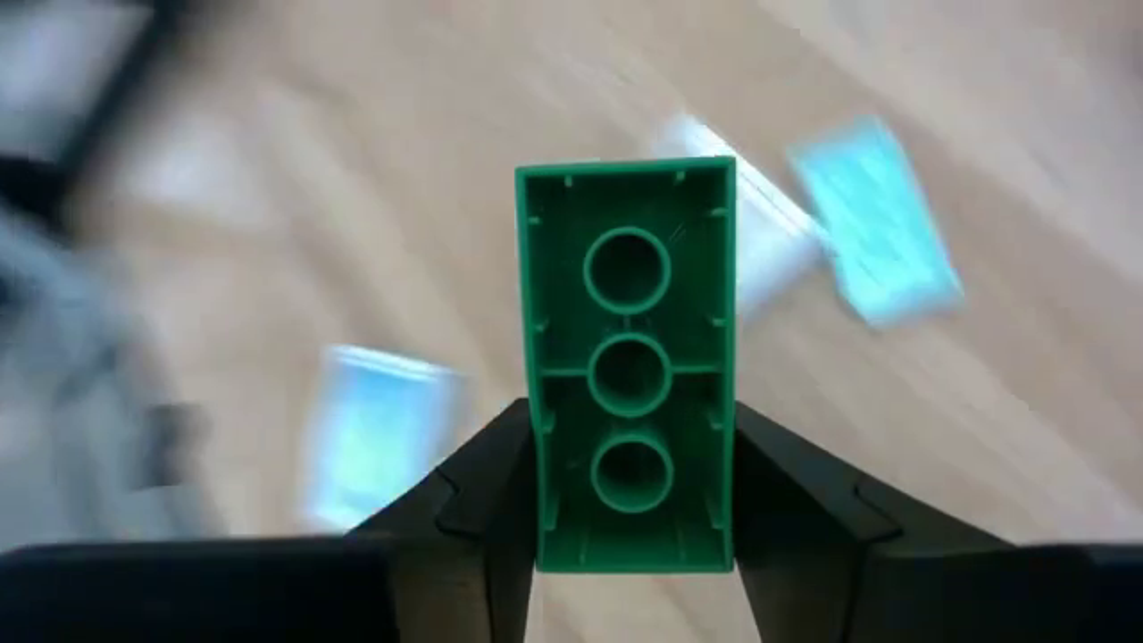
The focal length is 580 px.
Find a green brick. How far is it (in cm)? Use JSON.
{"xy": [636, 279], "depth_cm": 9.2}
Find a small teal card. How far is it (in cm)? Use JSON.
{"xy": [899, 283], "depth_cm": 19.6}
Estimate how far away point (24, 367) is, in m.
0.468
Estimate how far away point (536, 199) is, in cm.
9.3
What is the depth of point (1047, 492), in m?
0.181
